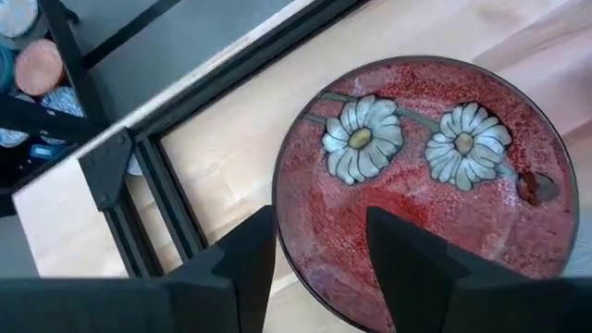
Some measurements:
To reach the red flowered plate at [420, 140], the hand has to go right.
Measured along the approach axis, the fingertips are short of the red flowered plate by 139 millimetres.
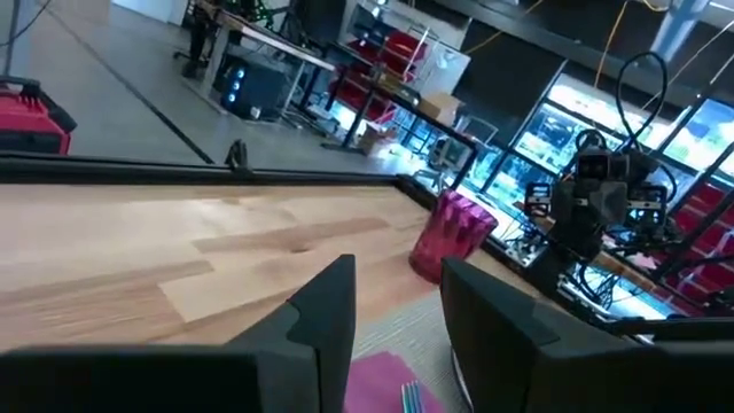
To reach the fork, the hand has to go right.
Measured along the approach axis, the fingertips are short of the fork by 149 millimetres.
